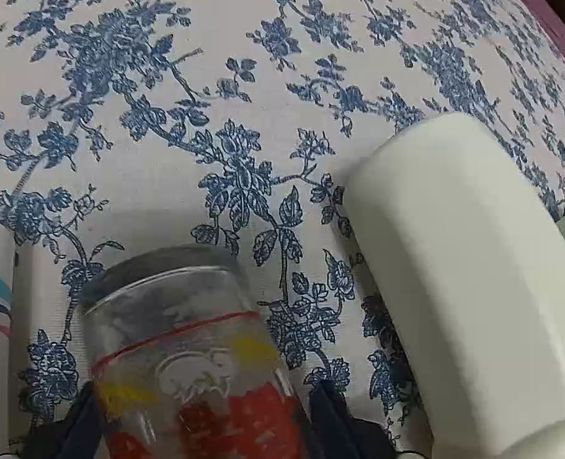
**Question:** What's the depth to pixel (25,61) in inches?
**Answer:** 6.4 inches

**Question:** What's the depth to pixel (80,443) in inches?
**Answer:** 3.0 inches

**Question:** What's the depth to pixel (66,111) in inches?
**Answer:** 6.2 inches

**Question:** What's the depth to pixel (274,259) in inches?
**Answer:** 6.1 inches

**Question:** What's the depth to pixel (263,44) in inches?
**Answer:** 8.1 inches

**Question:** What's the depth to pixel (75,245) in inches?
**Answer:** 5.3 inches

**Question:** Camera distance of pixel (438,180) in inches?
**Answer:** 4.5 inches

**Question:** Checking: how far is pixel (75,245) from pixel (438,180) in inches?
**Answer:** 5.3 inches

